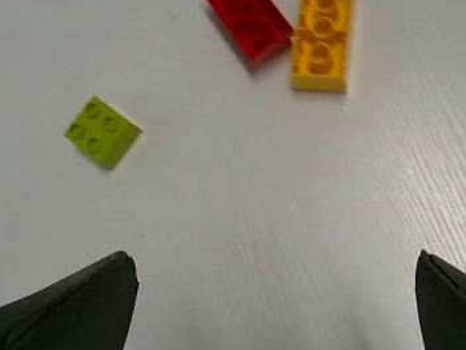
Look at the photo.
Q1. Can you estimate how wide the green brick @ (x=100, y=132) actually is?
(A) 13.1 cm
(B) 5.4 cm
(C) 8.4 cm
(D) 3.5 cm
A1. D

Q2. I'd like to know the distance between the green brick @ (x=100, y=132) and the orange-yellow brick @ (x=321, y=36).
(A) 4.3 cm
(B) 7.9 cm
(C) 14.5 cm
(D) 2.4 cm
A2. C

